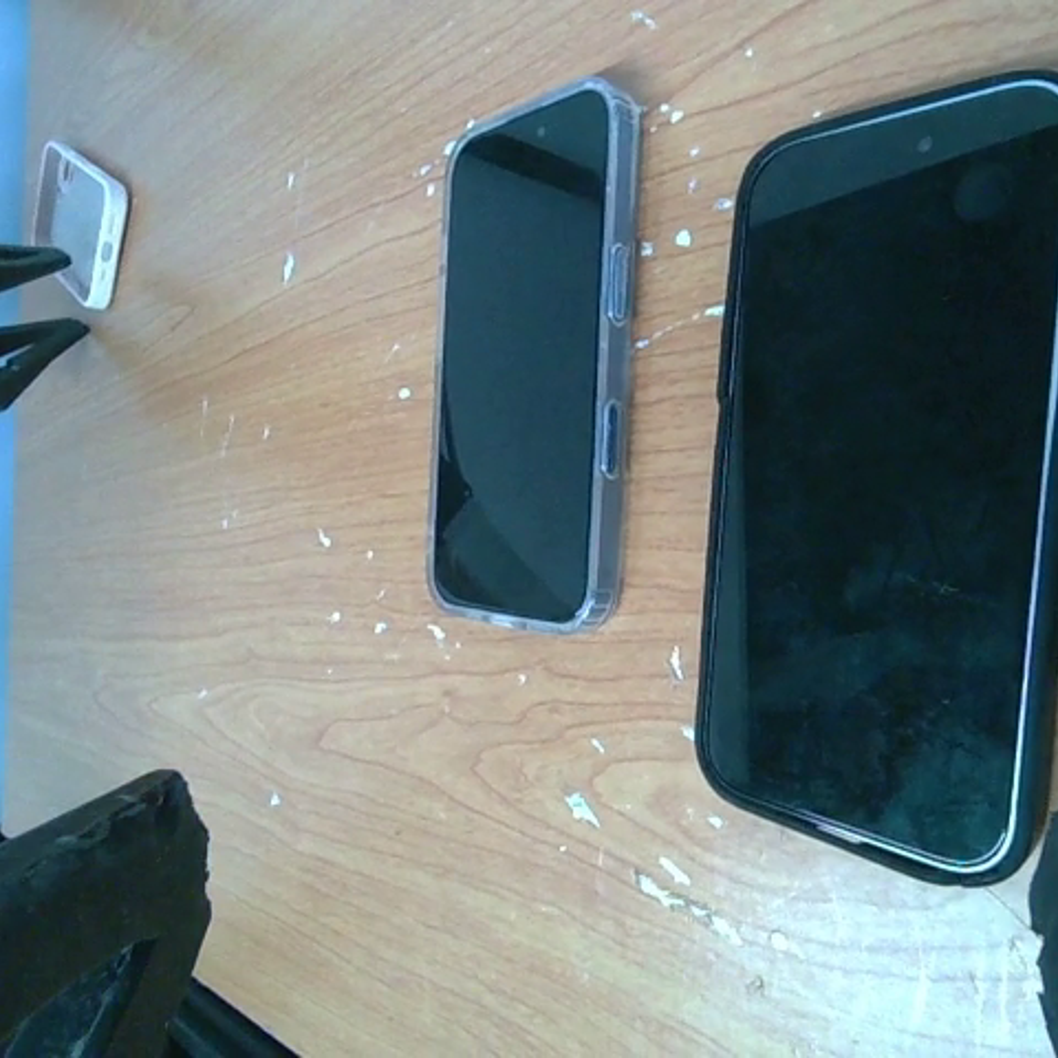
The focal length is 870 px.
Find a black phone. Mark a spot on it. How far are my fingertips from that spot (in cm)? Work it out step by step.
Where the fingertips would meet: at (625, 818), depth ≈ 9.6 cm
Black phone: at (900, 463), depth ≈ 16.9 cm
Ahead = object depth - fingertip depth = 16.9 - 9.6 = 7.3 cm
Right of the fingertips ≈ 5.5 cm
Down from the fingertips ≈ -4.5 cm
Distance = √(ahead² + right² + down²) = √(7.3² + 5.5² + (-4.5)²) = 10.2 cm
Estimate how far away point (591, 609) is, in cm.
22.9
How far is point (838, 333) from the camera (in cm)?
17.9
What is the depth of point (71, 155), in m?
0.547
